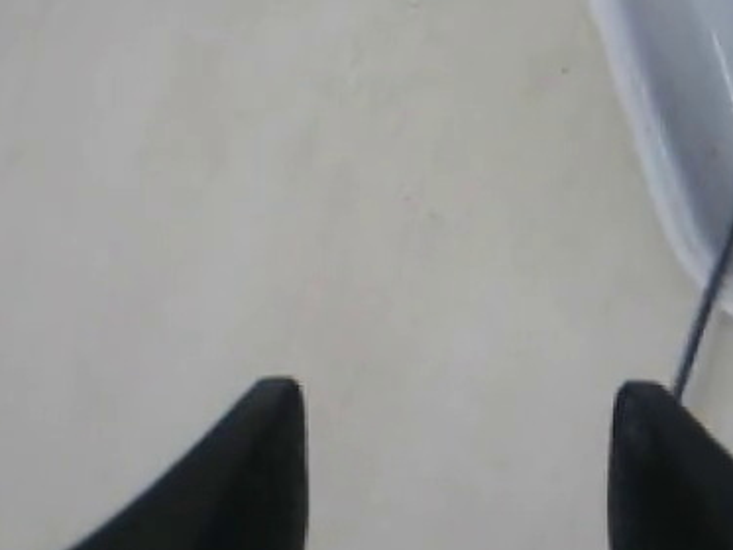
- How far into the scene is point 500,171, counting from the camera? Reply in plain English.
- Maybe 20.7cm.
- point 726,6 or point 323,150 nearer to camera
Reply in plain English.
- Point 726,6 is closest.
- Tell me which of point 651,480 and point 325,150 is more distant from the lens. Reply in plain English.
- Point 325,150 is the farther one.
- So how far away from us is point 421,48 in this picture? Reply in plain English.
- About 22.0cm from the camera.
